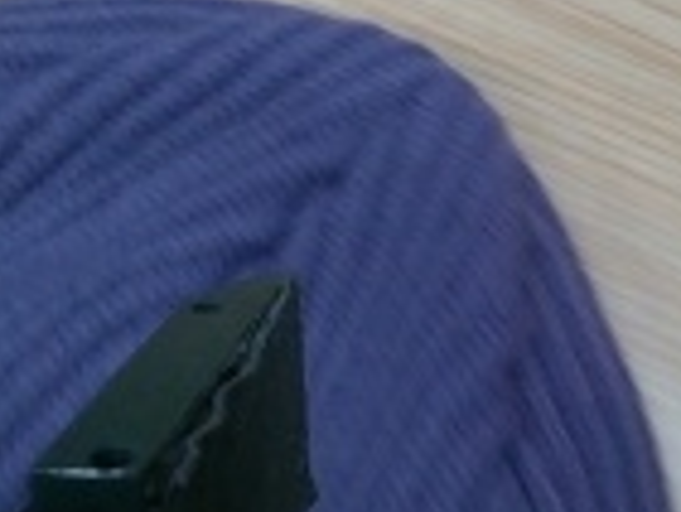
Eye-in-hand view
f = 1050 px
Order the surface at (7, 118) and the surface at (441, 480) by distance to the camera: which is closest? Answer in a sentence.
The surface at (441, 480) is closer to the camera.
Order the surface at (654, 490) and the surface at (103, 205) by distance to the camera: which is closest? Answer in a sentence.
The surface at (654, 490) is closer to the camera.
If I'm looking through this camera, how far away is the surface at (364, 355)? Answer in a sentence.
The camera is 169 mm from the surface at (364, 355).
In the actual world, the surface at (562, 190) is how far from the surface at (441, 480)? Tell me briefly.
Roughly 56 mm.
